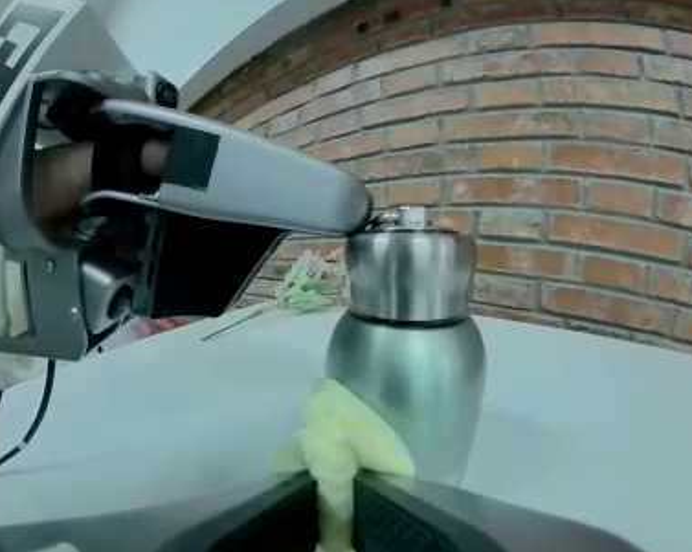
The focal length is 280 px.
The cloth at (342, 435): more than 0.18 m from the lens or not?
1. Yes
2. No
2.
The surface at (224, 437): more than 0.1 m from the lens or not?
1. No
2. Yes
2.
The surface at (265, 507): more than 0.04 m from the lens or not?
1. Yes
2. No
1.
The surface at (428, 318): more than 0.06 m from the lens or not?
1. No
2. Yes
2.
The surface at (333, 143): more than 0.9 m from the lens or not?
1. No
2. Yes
1.
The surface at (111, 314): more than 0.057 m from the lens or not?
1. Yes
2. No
1.
